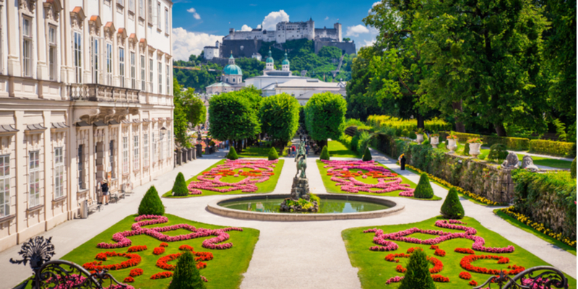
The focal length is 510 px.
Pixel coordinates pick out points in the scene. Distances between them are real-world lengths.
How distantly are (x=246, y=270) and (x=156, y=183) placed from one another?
64.2 ft

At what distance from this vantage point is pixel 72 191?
20125 mm

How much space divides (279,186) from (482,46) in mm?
21082

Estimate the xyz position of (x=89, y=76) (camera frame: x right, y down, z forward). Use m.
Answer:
(-8.44, -2.85, 21.70)

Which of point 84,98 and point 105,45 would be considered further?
point 105,45

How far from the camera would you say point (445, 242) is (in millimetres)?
16547

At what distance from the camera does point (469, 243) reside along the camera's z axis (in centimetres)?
1634

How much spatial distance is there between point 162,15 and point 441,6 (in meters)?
21.6

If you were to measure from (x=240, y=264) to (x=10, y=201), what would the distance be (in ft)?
24.3

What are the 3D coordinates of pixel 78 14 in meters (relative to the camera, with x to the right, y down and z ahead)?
(-8.47, -5.25, 20.66)

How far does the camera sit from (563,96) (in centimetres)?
2588

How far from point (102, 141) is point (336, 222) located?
11698 millimetres

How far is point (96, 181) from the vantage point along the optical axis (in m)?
23.2

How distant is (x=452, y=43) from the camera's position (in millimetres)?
39812

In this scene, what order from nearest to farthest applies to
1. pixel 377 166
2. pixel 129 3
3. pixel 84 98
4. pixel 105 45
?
1. pixel 84 98
2. pixel 105 45
3. pixel 129 3
4. pixel 377 166

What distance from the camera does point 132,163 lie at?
28.7 meters

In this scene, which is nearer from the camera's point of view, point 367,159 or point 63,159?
point 63,159

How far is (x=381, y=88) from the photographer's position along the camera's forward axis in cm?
5719

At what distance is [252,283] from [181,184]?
1443 centimetres

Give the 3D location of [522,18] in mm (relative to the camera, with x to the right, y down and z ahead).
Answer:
(17692, -9543, 38875)

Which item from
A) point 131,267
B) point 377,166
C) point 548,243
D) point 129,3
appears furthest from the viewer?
point 377,166

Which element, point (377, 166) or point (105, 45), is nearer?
point (105, 45)

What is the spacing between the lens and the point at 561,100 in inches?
1038
